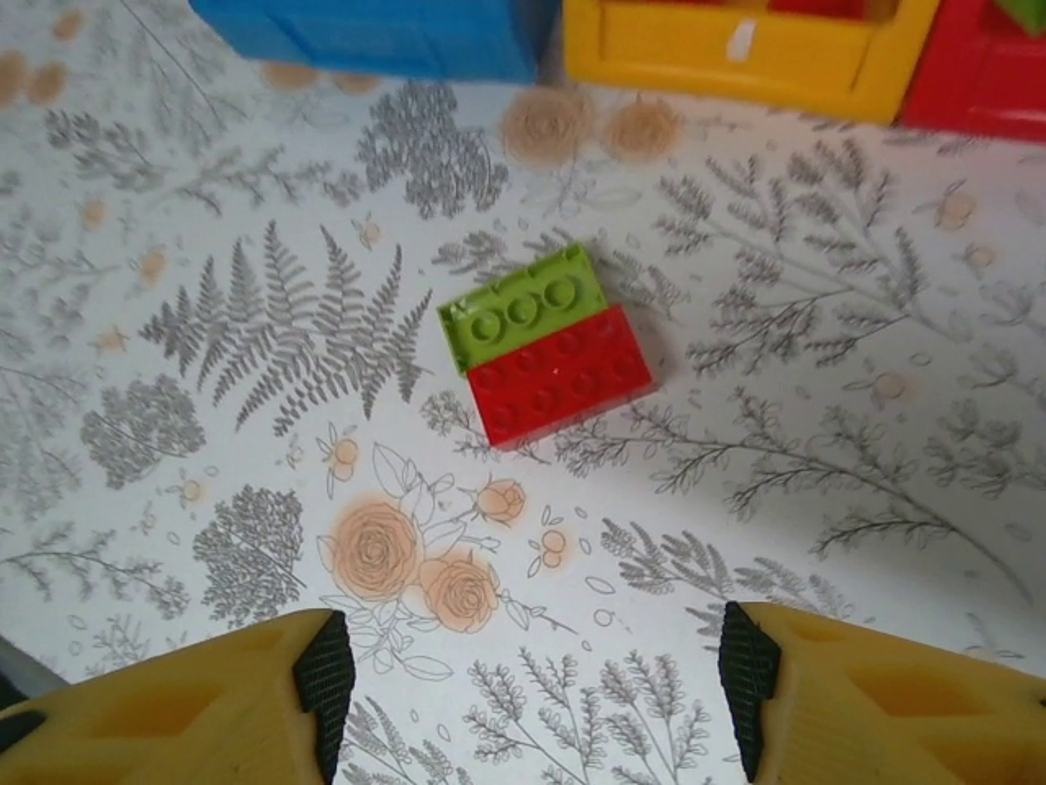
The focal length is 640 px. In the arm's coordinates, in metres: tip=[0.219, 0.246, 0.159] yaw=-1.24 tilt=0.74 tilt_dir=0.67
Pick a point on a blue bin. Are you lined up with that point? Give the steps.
Blue bin: at (422, 40)
Going straight down, the gripper lands at: (650, 585)
Error right in the picture ≈ -0.068 m
Error up in the picture ≈ 0.204 m
Picture right, in the arm's axes = (cos(yaw), sin(yaw)) = (cos(-1.24), sin(-1.24)) = (0.325, -0.946)
Picture up, in the arm's axes = (-sin(yaw), cos(yaw)) = (0.946, 0.325)
Move = error right × picture right + error up × picture up = -0.068 × (0.325, -0.946) + 0.204 × (0.946, 0.325) = (0.171, 0.131) m
New position = tip + move = (0.219, 0.246) + (0.171, 0.131) = (0.390, 0.377) m
Distance to move = √(0.171² + 0.131²) = 0.215 m
Lined up (within 0.02 m)? 0.215 ≥ 0.02, so no
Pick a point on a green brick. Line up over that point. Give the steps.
Green brick: at (553, 293)
Going straight down, the gripper lands at: (650, 585)
Error right in the picture ≈ -0.030 m
Error up in the picture ≈ 0.111 m
Picture right, in the arm's axes = (cos(yaw), sin(yaw)) = (cos(-1.24), sin(-1.24)) = (0.325, -0.946)
Picture up, in the arm's axes = (-sin(yaw), cos(yaw)) = (0.946, 0.325)
Move = error right × picture right + error up × picture up = -0.030 × (0.325, -0.946) + 0.111 × (0.946, 0.325) = (0.095, 0.064) m
New position = tip + move = (0.219, 0.246) + (0.095, 0.064) = (0.314, 0.310) m
Distance to move = √(0.095² + 0.064²) = 0.115 m
Lined up already (within 0.02 m)? 0.115 ≥ 0.02, so no
